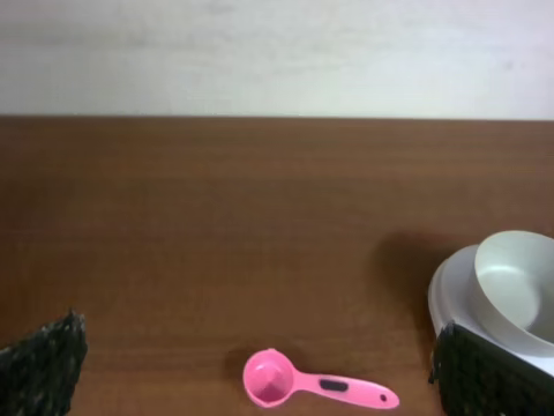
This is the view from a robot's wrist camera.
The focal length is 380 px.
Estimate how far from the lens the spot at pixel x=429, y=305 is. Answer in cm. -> 39.3 centimeters
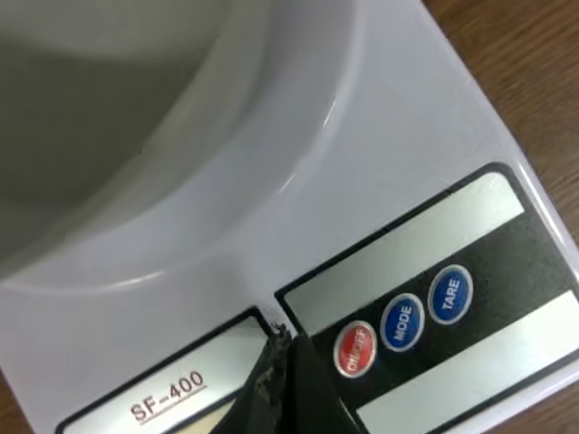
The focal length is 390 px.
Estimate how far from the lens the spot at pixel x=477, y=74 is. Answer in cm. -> 12.0 centimeters
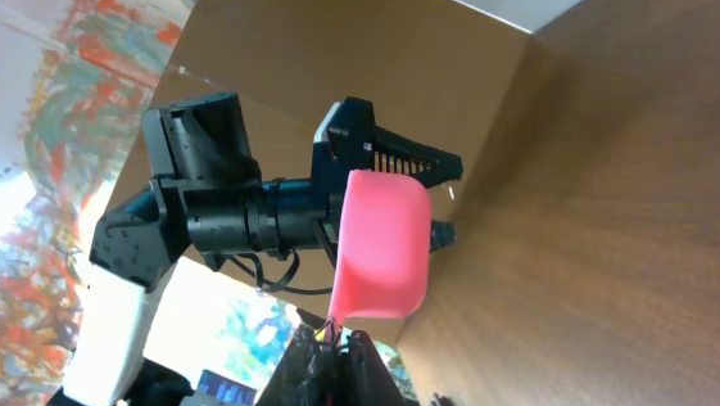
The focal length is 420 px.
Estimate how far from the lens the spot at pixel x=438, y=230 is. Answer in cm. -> 35.3 centimeters
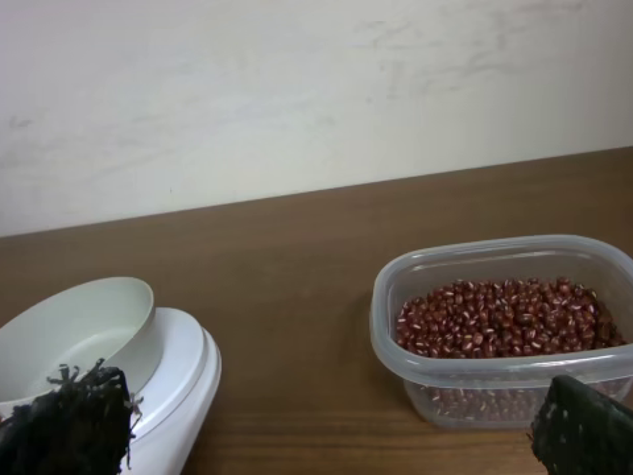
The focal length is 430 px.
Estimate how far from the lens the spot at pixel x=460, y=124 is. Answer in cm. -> 56.2 centimeters
